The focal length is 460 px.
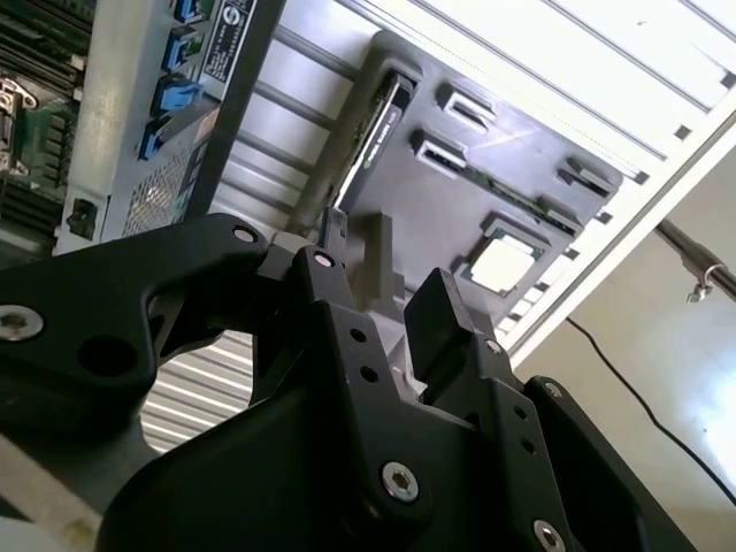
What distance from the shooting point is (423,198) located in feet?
1.181

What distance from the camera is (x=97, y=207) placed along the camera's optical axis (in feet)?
0.625

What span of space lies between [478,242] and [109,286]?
335 mm

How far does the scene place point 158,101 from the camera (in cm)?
18.9

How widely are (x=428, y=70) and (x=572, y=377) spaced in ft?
5.337

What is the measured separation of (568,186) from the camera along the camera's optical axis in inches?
13.82

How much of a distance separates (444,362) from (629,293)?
1579 millimetres

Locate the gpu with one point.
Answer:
[370,132]

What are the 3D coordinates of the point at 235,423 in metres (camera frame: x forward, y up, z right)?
(0.067, -0.022, -0.020)

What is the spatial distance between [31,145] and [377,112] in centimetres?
25.9

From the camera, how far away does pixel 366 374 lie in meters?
0.080

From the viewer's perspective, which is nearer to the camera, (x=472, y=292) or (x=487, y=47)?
(x=487, y=47)

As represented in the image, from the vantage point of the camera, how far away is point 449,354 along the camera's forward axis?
12.7cm

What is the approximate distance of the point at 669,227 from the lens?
56.9cm

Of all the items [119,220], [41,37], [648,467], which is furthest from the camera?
[648,467]

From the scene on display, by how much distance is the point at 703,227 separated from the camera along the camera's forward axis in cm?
132.5

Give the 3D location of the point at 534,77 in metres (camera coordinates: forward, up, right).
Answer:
(0.316, 0.138, 0.117)

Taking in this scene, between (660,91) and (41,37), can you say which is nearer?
(41,37)
